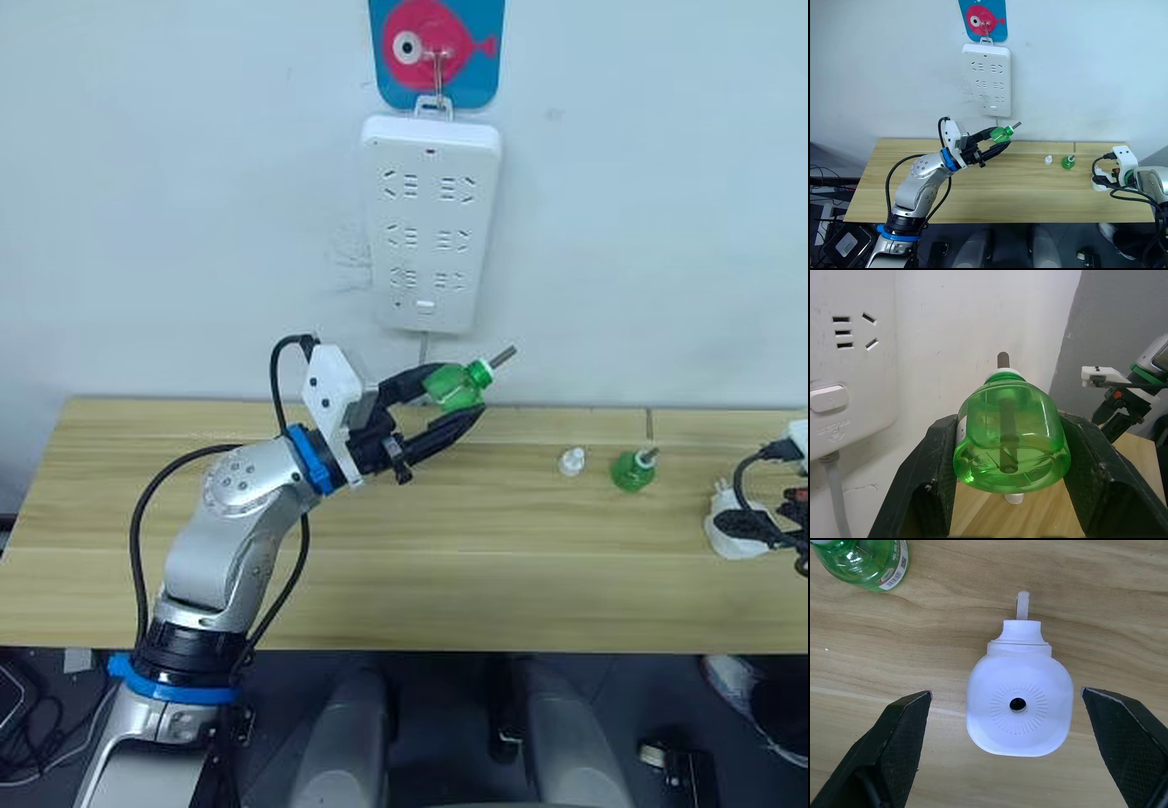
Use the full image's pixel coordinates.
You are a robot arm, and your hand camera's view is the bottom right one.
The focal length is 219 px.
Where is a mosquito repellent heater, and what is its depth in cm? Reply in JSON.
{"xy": [1019, 703], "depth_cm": 10.0}
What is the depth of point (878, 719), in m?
0.069
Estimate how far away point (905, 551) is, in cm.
13.2
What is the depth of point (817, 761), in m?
0.172
